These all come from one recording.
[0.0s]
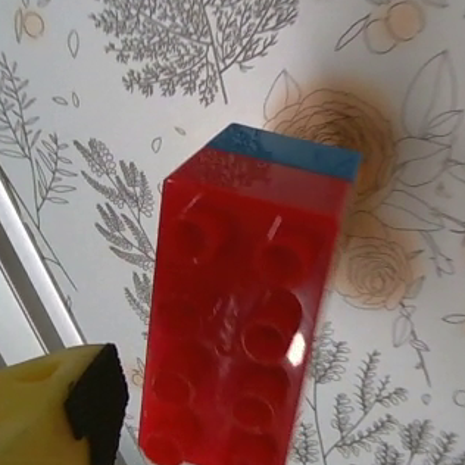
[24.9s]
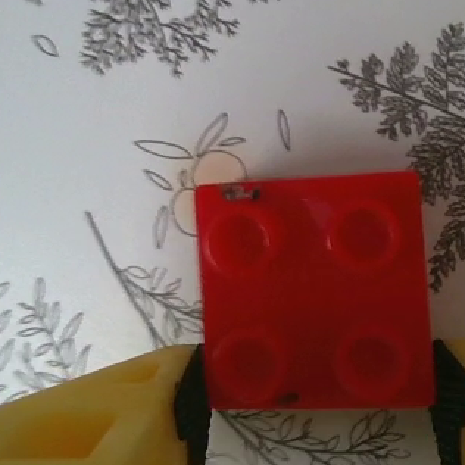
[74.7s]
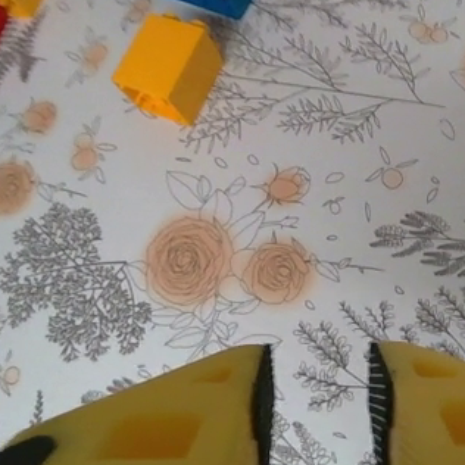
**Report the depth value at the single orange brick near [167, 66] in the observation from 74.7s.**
26.0 centimetres

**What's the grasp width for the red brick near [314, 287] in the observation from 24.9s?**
3.2 centimetres

